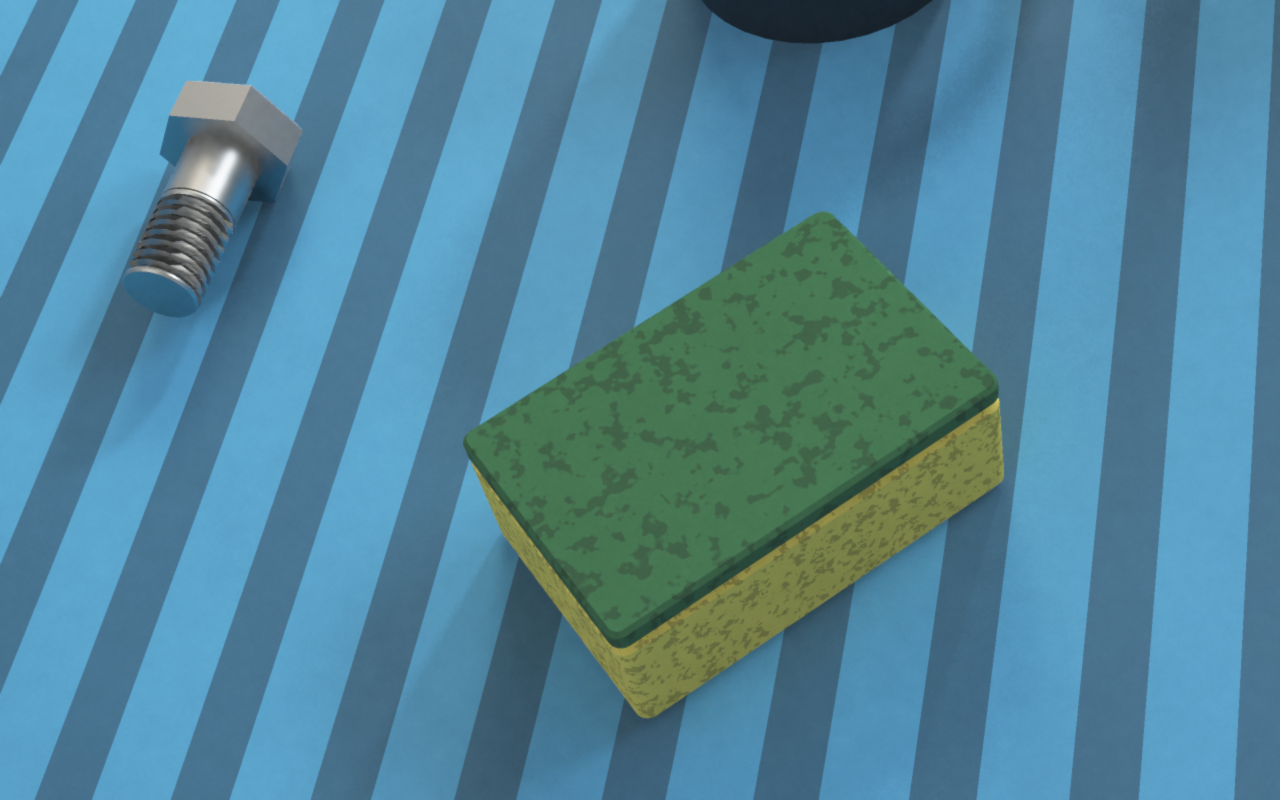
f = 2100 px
Depth-wise, the sponge @ (739, 459) or point (460, 179): which comes first? Tell me briefly. -> Of the sponge @ (739, 459) and point (460, 179), the shallower in depth is the sponge @ (739, 459).
If I'm looking through this camera, how far away is the bolt @ (208, 189)? Round it. Tell me briefly. -> From the lens, the bolt @ (208, 189) is about 20 inches away.
how far is it point (669, 592) to the bolt @ (208, 189)
Round it. Tell me briefly. -> The estimated distance from the bolt @ (208, 189) to point (669, 592) is 7 inches.
